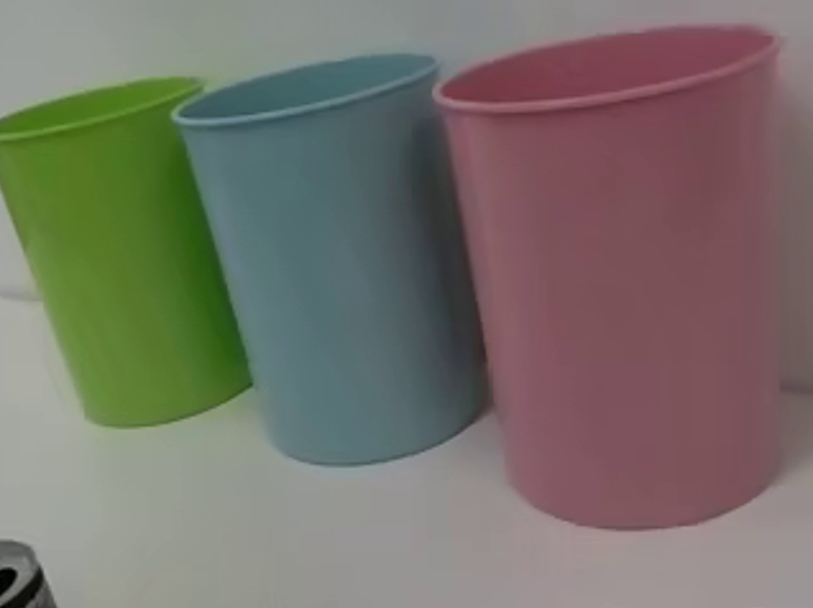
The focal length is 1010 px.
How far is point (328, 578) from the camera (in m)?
0.529
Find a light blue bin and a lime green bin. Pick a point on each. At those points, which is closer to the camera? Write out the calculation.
Light blue bin: pixel (338, 241), depth: about 56.8 cm
Lime green bin: pixel (108, 213), depth: about 66.9 cm
Comparison: 56.8 < 66.9
Closer: light blue bin
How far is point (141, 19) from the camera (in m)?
0.778
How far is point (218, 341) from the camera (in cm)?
73.7
